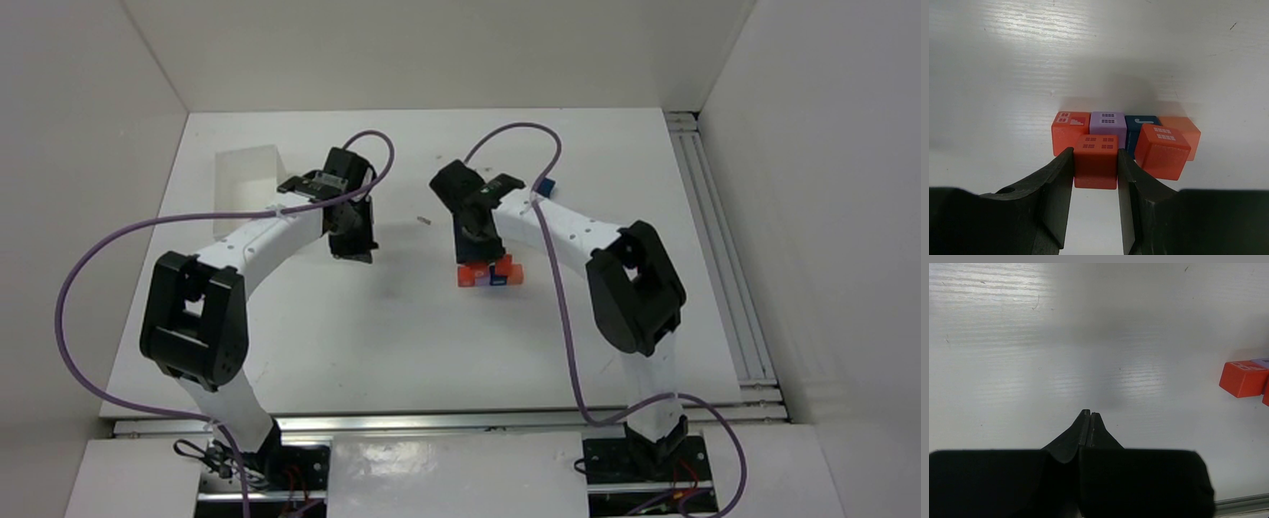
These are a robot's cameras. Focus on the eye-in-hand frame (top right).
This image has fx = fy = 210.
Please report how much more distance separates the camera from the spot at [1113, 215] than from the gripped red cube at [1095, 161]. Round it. 11 centimeters
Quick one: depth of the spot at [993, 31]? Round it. 16 centimeters
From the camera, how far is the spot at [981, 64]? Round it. 17 centimeters
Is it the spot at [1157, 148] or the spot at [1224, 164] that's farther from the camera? the spot at [1224, 164]
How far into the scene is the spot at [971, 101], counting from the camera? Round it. 18 centimeters
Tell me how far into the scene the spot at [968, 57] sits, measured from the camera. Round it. 17 centimeters
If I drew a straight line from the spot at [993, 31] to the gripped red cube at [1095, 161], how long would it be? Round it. 13 centimeters
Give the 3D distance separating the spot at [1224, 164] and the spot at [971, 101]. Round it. 26 centimeters
